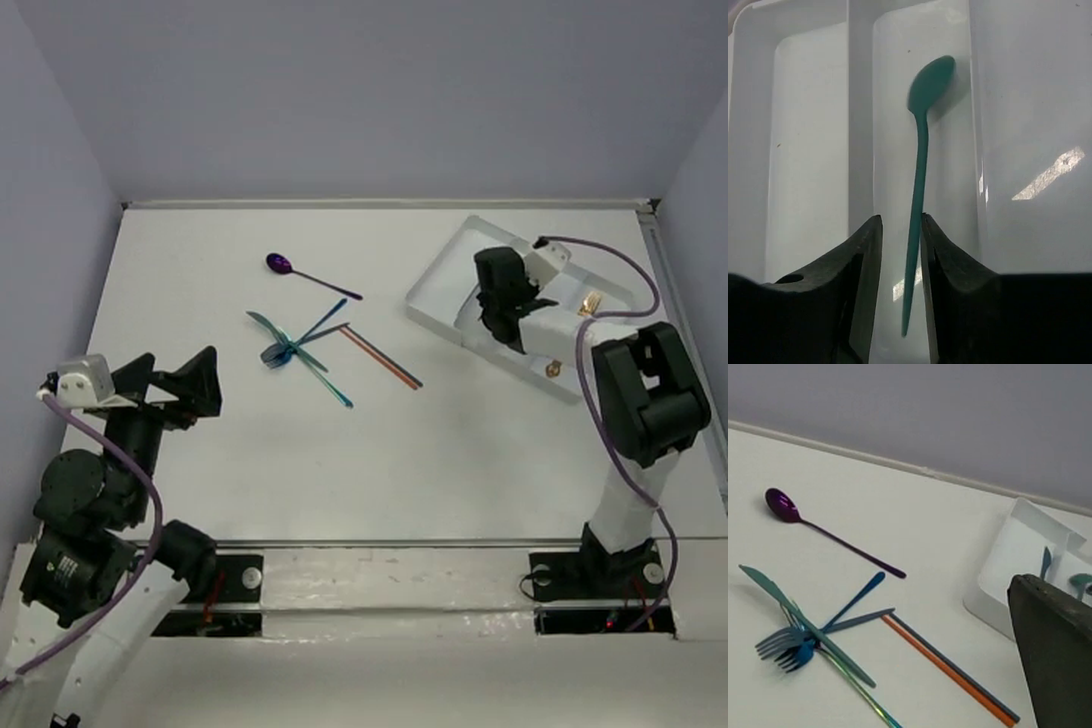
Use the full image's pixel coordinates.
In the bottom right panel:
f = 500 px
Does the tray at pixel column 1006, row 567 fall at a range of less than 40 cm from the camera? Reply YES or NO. NO
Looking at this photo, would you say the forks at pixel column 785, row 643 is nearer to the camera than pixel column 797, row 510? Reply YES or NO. YES
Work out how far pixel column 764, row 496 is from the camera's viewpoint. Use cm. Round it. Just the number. 64
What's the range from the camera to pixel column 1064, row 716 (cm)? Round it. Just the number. 11
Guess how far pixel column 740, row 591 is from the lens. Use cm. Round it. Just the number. 53
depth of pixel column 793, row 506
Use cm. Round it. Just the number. 63
